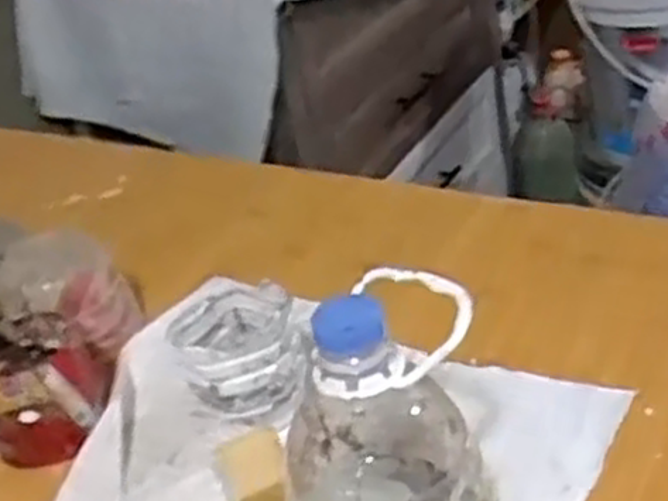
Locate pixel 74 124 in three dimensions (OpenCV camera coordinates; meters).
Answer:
(-0.360, -0.175, 1.519)

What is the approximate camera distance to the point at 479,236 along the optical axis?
73.3cm

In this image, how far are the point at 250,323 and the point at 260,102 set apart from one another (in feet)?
2.54

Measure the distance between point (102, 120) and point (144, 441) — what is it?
92.3cm

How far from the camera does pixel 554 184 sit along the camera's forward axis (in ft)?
7.29

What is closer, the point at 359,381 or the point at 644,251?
the point at 359,381

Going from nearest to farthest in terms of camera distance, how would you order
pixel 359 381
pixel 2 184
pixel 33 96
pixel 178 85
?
pixel 359 381
pixel 2 184
pixel 178 85
pixel 33 96

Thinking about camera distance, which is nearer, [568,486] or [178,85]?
[568,486]

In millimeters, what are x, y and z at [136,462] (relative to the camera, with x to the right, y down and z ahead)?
(-116, 126, 618)

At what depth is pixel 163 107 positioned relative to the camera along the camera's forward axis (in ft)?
4.66

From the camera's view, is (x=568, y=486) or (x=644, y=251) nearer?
(x=568, y=486)

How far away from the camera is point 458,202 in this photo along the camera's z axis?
0.78m

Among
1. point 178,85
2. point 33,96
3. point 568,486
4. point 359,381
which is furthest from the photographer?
point 33,96

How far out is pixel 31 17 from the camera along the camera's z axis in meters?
1.42

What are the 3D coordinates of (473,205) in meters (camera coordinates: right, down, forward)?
(0.108, -0.035, 0.773)

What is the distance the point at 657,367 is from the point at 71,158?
596 millimetres

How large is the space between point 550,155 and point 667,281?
1.48 m

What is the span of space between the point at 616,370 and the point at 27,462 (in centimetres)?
35.6

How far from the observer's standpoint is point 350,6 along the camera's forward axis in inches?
54.08

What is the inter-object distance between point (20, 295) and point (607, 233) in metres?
0.40

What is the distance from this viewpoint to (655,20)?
1468mm

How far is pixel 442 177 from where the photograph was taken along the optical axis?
1730mm

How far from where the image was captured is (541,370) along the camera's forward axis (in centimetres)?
61.1
